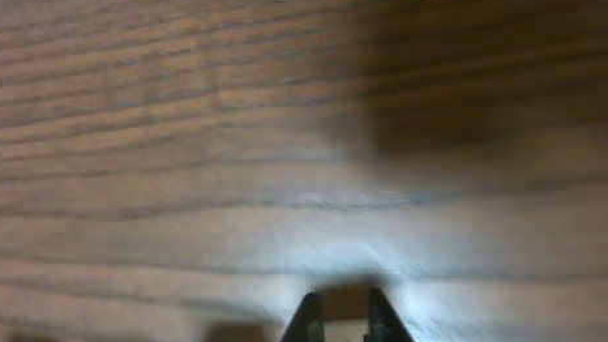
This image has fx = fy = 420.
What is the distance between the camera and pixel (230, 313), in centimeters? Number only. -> 15.5
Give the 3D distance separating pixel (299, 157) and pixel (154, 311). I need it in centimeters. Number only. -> 8.3
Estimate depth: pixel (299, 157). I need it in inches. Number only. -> 5.4
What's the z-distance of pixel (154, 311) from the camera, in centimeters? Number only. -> 16.3
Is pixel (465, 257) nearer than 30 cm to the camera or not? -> yep
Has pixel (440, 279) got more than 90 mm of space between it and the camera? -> yep
